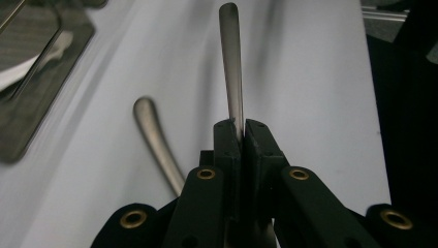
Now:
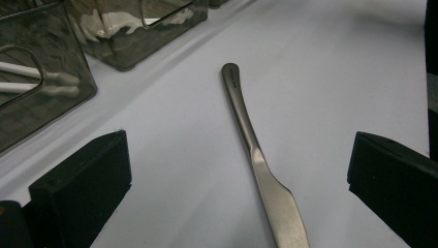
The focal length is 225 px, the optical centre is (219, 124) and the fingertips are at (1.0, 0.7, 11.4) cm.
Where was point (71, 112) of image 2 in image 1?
out of view
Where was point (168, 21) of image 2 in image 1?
[45, 61]
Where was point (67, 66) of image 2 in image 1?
out of view
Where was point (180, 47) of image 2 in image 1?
[75, 91]
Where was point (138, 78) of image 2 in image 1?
[37, 166]
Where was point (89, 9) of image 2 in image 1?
out of view
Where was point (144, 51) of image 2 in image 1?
[28, 122]
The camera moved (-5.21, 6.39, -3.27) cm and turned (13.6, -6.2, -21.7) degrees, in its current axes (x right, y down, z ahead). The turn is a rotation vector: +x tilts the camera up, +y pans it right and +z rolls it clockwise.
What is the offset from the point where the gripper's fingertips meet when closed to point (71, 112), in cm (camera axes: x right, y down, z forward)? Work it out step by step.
Match in image 1: out of view, so can't triangulate
Depth ≈ 18.2 cm
Right of the camera = (x - centre x) × depth / focal length = (71 - 219) × 18.2 / 225 = -12.0 cm
Down from the camera = (y - centre y) × depth / focal length = (112 - 124) × 18.2 / 225 = -1.0 cm
Offset = (right, down, depth) - fingertips = (-12.0, -1.0, 18.2) - (1.0, 0.7, 11.4) = (-13.0, -1.7, 6.8) cm
Between the fingers? no
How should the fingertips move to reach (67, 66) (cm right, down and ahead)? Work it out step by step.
Match in image 1: out of view, so can't triangulate
Depth ≈ 16.4 cm
Right of the camera = (x - centre x) × depth / focal length = (67 - 219) × 16.4 / 225 = -11.1 cm
Down from the camera = (y - centre y) × depth / focal length = (66 - 124) × 16.4 / 225 = -4.2 cm
Offset = (right, down, depth) - fingertips = (-11.1, -4.2, 16.4) - (1.0, 0.7, 11.4) = (-12.1, -4.9, 5.0) cm
Between the fingers? no
